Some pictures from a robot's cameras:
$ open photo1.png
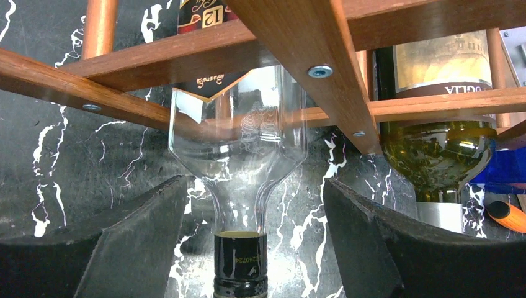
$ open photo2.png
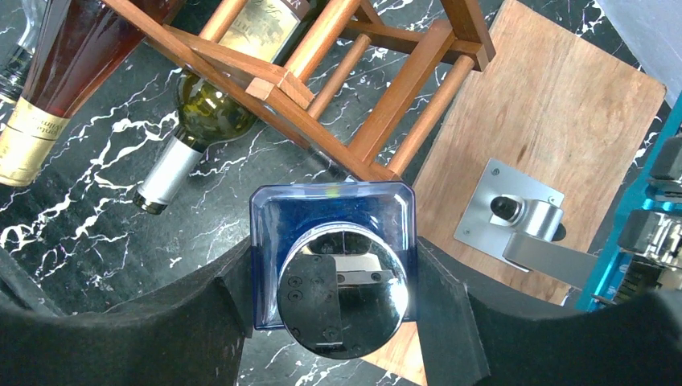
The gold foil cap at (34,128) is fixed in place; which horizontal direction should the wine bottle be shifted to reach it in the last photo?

Left

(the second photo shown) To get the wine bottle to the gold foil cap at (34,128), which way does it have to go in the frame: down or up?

Down

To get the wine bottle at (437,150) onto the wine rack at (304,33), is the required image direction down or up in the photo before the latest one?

Up

